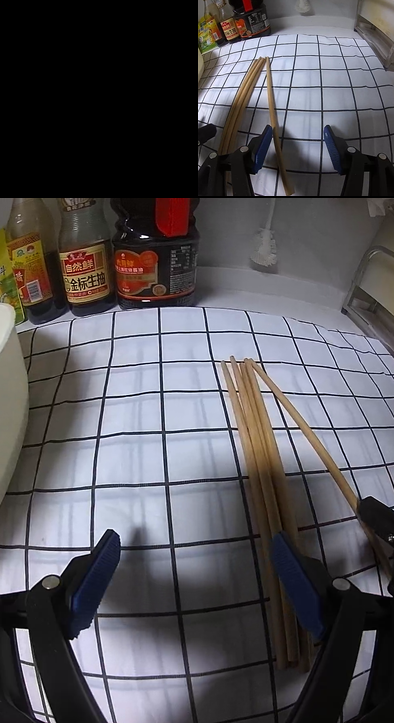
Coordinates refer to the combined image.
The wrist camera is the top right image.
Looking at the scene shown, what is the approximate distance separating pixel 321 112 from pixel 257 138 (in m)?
0.09

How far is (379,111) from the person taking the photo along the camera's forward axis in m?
0.12

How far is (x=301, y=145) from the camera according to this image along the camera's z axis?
12.1cm

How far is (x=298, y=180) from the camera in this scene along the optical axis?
0.320 feet

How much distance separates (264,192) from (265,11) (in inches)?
15.58

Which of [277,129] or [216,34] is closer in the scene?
[277,129]

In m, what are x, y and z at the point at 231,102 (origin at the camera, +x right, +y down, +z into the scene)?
(-0.109, 0.008, 0.165)

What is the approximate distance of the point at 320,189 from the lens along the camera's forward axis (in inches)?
3.48

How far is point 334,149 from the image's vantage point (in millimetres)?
80

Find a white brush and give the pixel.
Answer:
[303, 3]

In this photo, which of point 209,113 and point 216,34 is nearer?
point 209,113

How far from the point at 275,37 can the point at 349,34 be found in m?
0.23

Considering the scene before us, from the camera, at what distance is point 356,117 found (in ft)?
0.42

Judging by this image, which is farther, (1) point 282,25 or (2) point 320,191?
(1) point 282,25

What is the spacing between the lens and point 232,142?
12.5 centimetres

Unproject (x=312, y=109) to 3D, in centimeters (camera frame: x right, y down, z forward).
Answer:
(2.2, 1.6, 14.5)

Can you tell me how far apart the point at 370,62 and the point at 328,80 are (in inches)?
4.04

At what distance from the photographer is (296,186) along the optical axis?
93 millimetres
